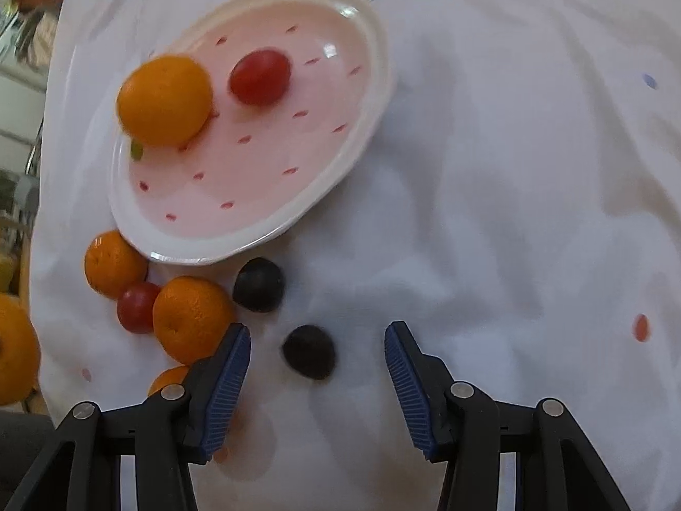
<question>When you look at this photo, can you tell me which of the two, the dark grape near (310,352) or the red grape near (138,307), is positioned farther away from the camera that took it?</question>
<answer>My answer is the red grape.</answer>
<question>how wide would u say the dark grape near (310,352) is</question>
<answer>Just about 0.023 metres.</answer>
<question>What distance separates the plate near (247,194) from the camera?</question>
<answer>About 0.167 metres from the camera.</answer>
